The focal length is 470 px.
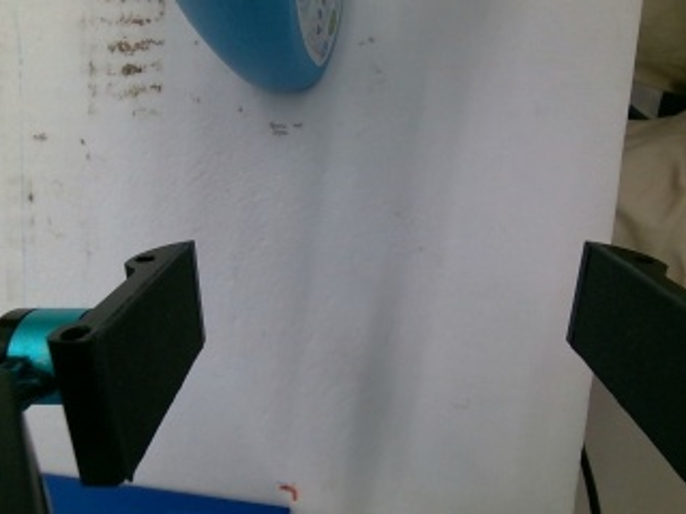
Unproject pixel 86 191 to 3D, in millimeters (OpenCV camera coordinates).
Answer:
(-132, -34, 240)

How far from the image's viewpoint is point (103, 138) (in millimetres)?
237

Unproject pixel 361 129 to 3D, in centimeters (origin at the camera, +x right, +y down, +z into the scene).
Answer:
(0.9, -6.1, 22.4)

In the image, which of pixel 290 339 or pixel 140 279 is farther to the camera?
pixel 290 339

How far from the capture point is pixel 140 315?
7.9cm

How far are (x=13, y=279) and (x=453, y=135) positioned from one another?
9.48 inches

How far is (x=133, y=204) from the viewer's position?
0.782 ft

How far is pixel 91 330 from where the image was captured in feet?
0.22

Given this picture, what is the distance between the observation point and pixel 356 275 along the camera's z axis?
231 mm

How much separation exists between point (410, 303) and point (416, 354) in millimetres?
26

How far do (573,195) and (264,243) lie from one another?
150 mm

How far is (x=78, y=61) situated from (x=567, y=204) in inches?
9.90

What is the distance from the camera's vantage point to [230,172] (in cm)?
23.2

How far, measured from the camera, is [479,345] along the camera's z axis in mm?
229

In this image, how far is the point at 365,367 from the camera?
0.23 m

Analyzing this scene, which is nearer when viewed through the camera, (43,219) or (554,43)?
(554,43)

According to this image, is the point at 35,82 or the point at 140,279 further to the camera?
the point at 35,82

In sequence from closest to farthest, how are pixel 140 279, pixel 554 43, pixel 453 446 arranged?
pixel 140 279 < pixel 554 43 < pixel 453 446

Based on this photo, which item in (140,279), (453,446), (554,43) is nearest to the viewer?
(140,279)

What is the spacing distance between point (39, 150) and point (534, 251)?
25.5cm

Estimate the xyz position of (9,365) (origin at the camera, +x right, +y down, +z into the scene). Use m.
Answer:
(-0.053, 0.017, 0.074)

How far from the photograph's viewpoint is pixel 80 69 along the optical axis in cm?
23.4

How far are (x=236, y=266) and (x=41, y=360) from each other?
16.2 cm
